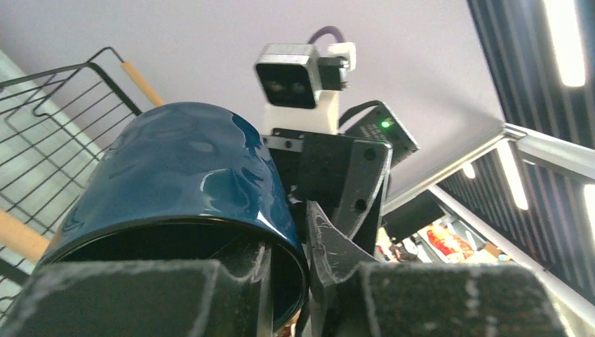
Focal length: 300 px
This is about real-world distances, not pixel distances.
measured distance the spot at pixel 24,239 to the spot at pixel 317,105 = 24.5cm
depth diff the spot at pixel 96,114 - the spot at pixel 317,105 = 45.5cm
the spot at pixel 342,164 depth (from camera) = 20.0cm
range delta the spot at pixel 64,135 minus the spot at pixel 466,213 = -382.2cm
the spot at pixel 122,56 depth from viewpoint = 67.1cm
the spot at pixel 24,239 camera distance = 23.0cm
